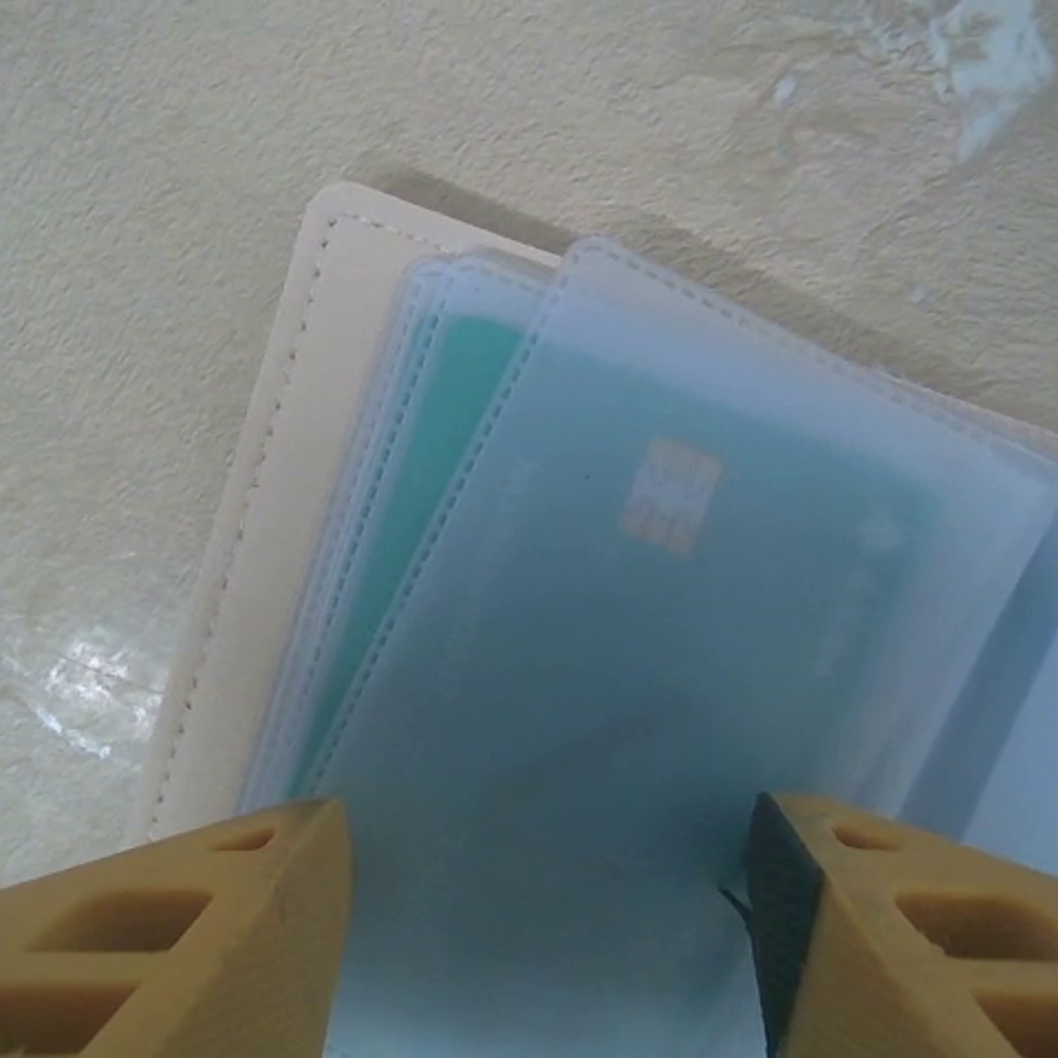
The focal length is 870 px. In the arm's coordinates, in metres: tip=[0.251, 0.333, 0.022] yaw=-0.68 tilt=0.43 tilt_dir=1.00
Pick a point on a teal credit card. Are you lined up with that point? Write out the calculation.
Teal credit card: pixel (664, 574)
Spot straight below the gripper: (557, 816)
Offset right in the picture ≈ 0.012 m
Offset up in the picture ≈ 0.029 m
Picture right, in the arm's axes = (cos(yaw), sin(yaw)) = (cos(-0.68), sin(-0.68)) = (0.778, -0.629)
Picture up, in the arm's axes = (-sin(yaw), cos(yaw)) = (0.629, 0.778)
Move = offset right × picture right + offset up × picture up = 0.012 × (0.778, -0.629) + 0.029 × (0.629, 0.778) = (0.028, 0.015) m
Target = tip + move = (0.251, 0.333) + (0.028, 0.015) = (0.279, 0.348) m
Distance to move = √(0.028² + 0.015²) = 0.032 m
Lined up (within 0.02 m)? 0.032 ≥ 0.02, so no
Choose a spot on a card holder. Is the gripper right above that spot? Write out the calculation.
Card holder: pixel (270, 554)
Spot straight below the gripper: (557, 816)
Offset right in the picture ≈ -0.035 m
Offset up in the picture ≈ 0.030 m
Picture right, in the arm's axes = (cos(yaw), sin(yaw)) = (cos(-0.68), sin(-0.68)) = (0.778, -0.629)
Picture up, in the arm's axes = (-sin(yaw), cos(yaw)) = (0.629, 0.778)
Move = offset right × picture right + offset up × picture up = -0.035 × (0.778, -0.629) + 0.030 × (0.629, 0.778) = (-0.008, 0.045) m
Target = tip + move = (0.251, 0.333) + (-0.008, 0.045) = (0.243, 0.378) m
Distance to move = √((-0.008)² + 0.045²) = 0.046 m
Lined up (within 0.02 m)? 0.046 ≥ 0.02, so no
